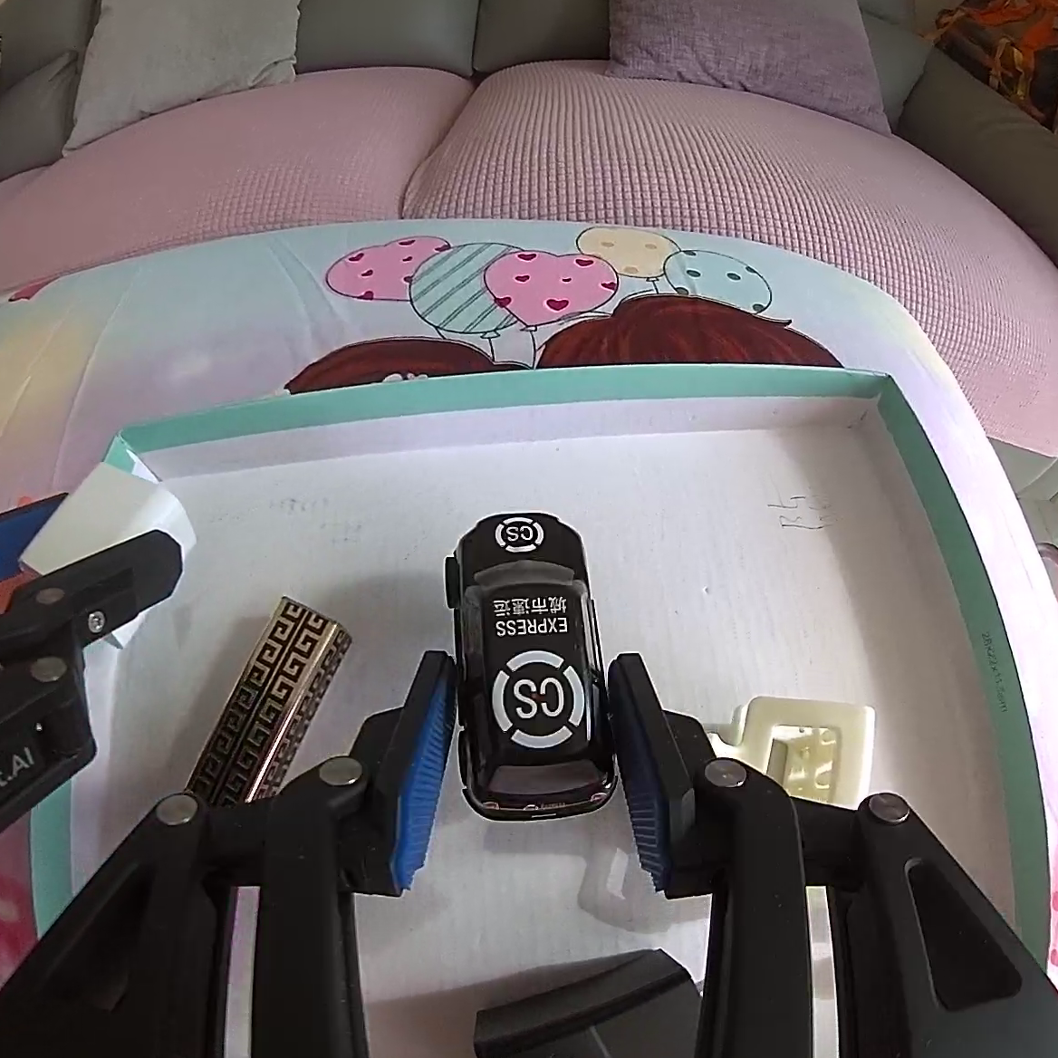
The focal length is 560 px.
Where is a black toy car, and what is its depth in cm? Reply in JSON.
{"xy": [538, 755], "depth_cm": 9.6}
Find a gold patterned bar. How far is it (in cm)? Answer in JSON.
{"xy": [286, 677], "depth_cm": 13.3}
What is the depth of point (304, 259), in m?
0.263
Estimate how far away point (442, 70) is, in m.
0.620
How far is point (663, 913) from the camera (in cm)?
11.5
